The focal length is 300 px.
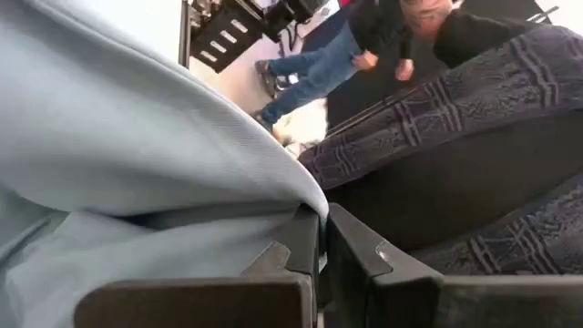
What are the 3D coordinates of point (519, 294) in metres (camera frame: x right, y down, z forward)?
(0.027, 0.015, 0.035)

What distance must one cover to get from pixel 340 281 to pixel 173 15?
585 mm

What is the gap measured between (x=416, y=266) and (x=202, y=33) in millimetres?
826

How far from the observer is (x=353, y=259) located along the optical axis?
0.222 ft

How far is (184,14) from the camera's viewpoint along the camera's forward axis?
551 millimetres

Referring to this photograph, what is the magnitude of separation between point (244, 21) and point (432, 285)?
0.819 m

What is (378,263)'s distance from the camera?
63 millimetres

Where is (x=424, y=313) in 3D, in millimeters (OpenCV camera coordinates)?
(17, 19, 39)

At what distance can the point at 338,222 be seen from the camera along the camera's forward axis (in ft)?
0.284

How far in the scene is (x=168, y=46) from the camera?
47.9 centimetres

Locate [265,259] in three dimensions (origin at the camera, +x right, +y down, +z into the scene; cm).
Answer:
(-0.6, 2.0, 6.5)

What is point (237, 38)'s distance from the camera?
784 millimetres

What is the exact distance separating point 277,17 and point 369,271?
804 mm

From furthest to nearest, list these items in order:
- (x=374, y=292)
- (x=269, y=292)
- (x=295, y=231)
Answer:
(x=295, y=231) > (x=374, y=292) > (x=269, y=292)

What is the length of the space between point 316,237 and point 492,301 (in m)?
0.047

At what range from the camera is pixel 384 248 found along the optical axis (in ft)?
0.230

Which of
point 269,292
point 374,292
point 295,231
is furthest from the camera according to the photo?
point 295,231

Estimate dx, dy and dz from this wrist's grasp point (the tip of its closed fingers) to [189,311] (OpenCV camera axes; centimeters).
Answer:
(-2.3, -0.1, -7.4)

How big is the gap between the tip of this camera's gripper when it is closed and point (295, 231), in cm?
3.1

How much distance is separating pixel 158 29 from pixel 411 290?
552mm

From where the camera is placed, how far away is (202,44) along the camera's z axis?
0.782m

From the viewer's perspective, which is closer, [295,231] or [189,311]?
[189,311]

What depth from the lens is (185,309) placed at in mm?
36
